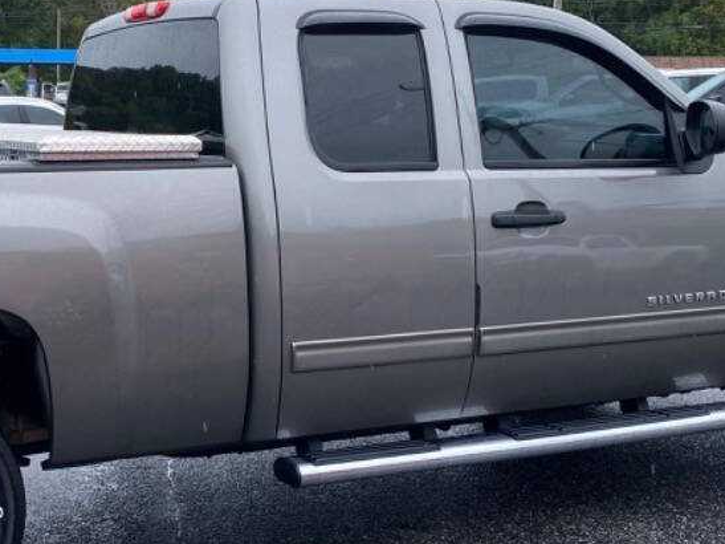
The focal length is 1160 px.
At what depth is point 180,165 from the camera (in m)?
3.64

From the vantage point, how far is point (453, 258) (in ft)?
13.3

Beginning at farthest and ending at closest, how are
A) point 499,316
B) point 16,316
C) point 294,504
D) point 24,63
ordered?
point 24,63 > point 294,504 > point 499,316 > point 16,316

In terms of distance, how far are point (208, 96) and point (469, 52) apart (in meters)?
0.99

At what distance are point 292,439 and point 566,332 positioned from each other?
109 cm

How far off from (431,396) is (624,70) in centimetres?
150

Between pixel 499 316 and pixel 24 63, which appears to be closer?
pixel 499 316

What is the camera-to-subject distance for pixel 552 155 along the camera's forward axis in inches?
174

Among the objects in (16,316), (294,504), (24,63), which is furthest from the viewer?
(24,63)

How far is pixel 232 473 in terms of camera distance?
5337 millimetres

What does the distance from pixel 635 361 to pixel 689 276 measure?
382mm

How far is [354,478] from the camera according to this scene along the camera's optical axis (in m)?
3.96

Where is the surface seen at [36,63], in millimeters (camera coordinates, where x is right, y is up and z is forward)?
(-19273, 12399, 66644)

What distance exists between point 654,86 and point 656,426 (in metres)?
1.29

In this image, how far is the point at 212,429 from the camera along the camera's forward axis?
12.5ft

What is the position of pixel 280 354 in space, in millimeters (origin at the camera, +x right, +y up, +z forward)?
(-272, -271, 3791)

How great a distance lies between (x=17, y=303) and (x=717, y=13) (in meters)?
85.3

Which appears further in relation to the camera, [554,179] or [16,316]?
[554,179]

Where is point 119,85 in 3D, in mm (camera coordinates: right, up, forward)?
(-993, 765, 4657)

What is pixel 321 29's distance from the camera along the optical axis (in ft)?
13.3

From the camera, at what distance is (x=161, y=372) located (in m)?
3.60

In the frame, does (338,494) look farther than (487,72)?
Yes

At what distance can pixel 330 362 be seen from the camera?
388cm
